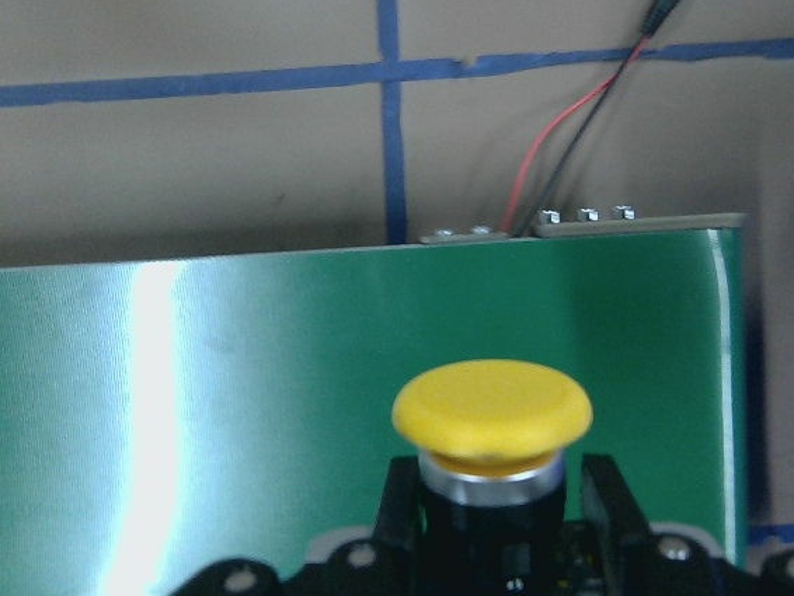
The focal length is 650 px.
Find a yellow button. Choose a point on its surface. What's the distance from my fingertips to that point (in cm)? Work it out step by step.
Where the fingertips would meet: at (499, 495), depth ≈ 16.0 cm
Yellow button: at (487, 415), depth ≈ 13.7 cm
Ahead = object depth - fingertip depth = 13.7 - 16.0 = -2.3 cm
Right of the fingertips ≈ -0.4 cm
Down from the fingertips ≈ -2.5 cm
Straight-line distance = sqrt(ahead^2 + right^2 + down^2) = sqrt((-2.3)^2 + (-0.4)^2 + (-2.5)^2) = 3.4 cm
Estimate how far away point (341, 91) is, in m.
0.316
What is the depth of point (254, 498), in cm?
25.6
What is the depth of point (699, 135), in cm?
31.7
